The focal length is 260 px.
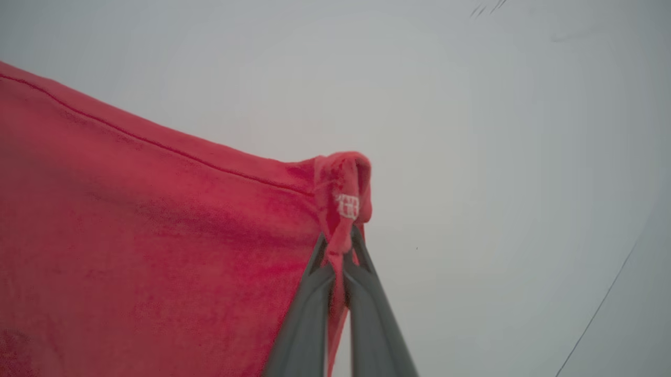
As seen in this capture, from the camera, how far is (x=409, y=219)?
0.701 ft

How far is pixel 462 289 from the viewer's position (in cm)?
21.5
